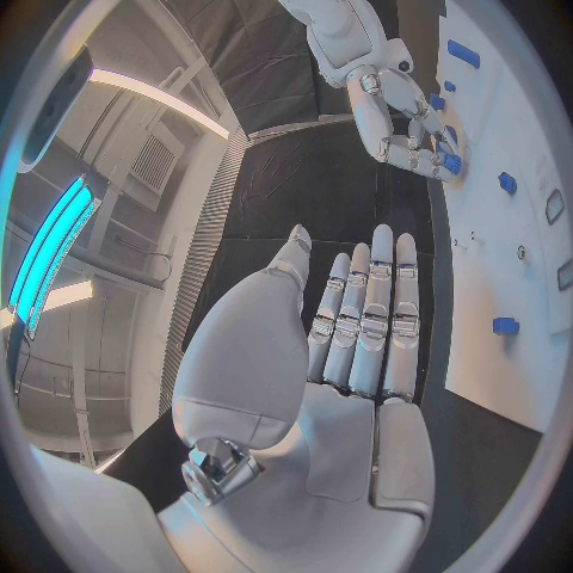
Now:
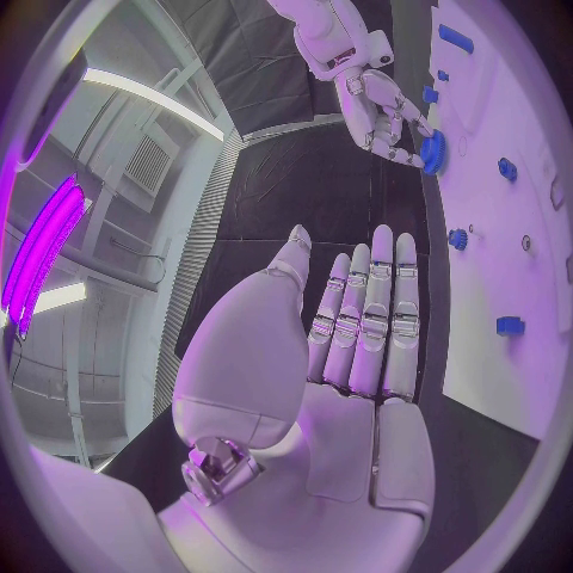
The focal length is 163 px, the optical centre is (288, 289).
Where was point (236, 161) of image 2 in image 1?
[242, 160]
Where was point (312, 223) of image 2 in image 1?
[317, 222]
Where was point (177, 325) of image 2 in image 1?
[184, 322]
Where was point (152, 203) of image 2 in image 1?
[158, 201]
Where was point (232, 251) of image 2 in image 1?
[238, 249]
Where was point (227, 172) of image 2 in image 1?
[232, 171]
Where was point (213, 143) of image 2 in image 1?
[218, 142]
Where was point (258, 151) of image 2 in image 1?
[263, 149]
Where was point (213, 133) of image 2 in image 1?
[218, 131]
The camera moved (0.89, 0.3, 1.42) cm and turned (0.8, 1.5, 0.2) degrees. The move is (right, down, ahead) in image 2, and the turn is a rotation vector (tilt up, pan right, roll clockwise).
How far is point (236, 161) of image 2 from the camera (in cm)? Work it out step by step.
Same point in image 1: (242, 160)
Lens distortion: too large to triangulate
Depth by eye: about 113.6 cm
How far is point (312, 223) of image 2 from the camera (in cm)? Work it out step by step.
Same point in image 1: (317, 222)
Lens distortion: too large to triangulate
Depth by eye: about 74.4 cm
